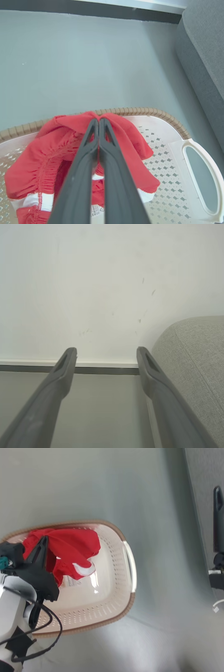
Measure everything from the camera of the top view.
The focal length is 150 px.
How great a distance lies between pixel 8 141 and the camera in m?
0.14

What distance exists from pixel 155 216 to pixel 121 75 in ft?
1.06

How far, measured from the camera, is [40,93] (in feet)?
1.02

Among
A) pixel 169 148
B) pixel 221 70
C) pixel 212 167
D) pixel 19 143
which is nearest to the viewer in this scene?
pixel 19 143

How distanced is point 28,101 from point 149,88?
1.016ft

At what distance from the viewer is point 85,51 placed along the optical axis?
0.39m

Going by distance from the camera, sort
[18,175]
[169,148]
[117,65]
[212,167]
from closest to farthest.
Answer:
[18,175]
[212,167]
[169,148]
[117,65]

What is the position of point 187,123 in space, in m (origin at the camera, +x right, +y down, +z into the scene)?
(0.211, 0.033, 0.437)

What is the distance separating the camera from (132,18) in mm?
499

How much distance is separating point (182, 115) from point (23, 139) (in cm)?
41.2

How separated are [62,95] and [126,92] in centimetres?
16.5

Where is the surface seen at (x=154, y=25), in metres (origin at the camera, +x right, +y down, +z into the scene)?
(0.144, -0.291, 0.531)

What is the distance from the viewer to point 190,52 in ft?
1.35

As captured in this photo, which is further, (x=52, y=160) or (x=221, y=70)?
(x=221, y=70)

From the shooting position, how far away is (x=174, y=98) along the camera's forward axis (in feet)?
1.48

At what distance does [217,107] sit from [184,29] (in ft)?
0.71

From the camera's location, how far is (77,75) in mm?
359

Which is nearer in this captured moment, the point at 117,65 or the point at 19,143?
the point at 19,143

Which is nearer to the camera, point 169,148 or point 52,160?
point 52,160

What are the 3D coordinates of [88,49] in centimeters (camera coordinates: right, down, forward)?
(-6.2, -16.4, 39.6)

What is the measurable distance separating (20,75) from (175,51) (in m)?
0.47

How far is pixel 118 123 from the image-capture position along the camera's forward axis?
132mm

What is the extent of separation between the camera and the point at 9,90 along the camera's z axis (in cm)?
28.8
